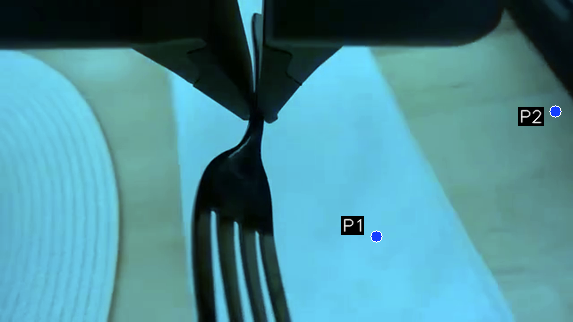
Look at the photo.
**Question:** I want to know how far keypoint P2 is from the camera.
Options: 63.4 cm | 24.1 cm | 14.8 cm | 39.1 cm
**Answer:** 14.8 cm

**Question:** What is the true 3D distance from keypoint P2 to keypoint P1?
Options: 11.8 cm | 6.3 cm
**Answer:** 11.8 cm

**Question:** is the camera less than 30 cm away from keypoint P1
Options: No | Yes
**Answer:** Yes

